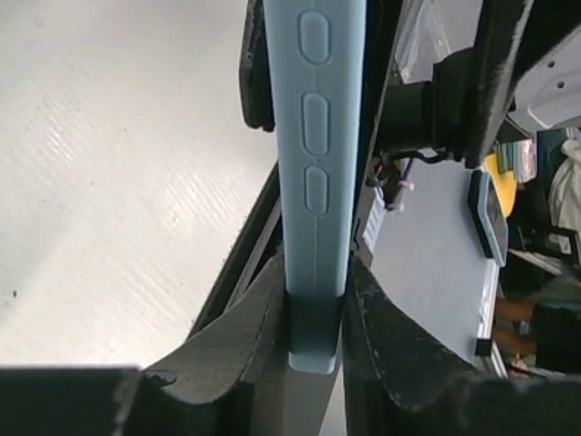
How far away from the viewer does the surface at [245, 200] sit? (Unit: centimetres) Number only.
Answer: 38.0
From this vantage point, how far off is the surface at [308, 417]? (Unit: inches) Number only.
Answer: 16.9
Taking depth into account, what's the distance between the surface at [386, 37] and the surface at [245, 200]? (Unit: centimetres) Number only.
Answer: 26.3
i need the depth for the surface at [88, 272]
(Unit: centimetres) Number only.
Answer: 27.1
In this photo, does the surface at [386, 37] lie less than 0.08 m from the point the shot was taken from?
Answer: No.
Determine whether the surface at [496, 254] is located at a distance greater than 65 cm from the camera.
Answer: Yes.
